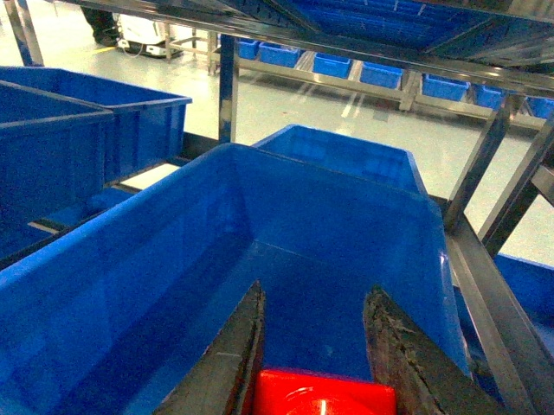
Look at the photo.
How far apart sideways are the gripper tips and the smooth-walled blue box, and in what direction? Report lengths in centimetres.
16.2 cm to the left.
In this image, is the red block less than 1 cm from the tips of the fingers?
No.
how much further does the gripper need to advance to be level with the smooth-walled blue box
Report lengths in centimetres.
Approx. 29.3 cm.
